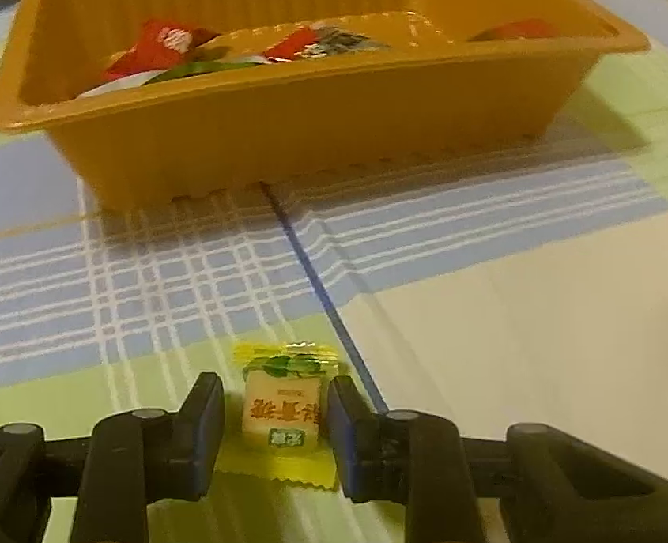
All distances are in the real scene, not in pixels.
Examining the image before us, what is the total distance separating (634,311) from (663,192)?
0.088 metres

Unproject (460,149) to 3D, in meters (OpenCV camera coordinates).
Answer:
(0.058, -0.055, 0.262)

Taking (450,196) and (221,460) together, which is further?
(450,196)

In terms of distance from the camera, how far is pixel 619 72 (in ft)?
1.123

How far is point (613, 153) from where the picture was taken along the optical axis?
274 millimetres

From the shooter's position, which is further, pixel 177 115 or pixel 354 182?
pixel 354 182

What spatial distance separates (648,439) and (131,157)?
7.90 inches

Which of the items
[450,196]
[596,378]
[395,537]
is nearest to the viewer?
[395,537]

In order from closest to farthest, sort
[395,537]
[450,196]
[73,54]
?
[395,537] → [450,196] → [73,54]

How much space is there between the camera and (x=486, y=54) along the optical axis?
198 mm

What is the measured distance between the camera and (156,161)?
206 millimetres

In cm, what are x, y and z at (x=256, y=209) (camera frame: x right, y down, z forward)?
(-3.1, -2.5, 23.3)

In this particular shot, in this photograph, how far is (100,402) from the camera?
0.545 ft

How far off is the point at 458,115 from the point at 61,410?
0.611 ft

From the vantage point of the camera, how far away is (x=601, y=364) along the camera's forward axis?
0.608 feet

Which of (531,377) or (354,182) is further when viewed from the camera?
(354,182)

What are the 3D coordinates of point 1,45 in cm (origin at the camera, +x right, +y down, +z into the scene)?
(-22.6, -15.5, 33.7)

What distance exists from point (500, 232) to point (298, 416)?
121 mm

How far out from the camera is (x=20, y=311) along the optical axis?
18.7 cm

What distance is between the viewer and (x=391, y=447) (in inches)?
4.07

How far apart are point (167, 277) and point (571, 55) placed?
0.178 m

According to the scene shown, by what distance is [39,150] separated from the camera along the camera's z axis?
25.3cm

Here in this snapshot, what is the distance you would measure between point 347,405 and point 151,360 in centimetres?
8.2
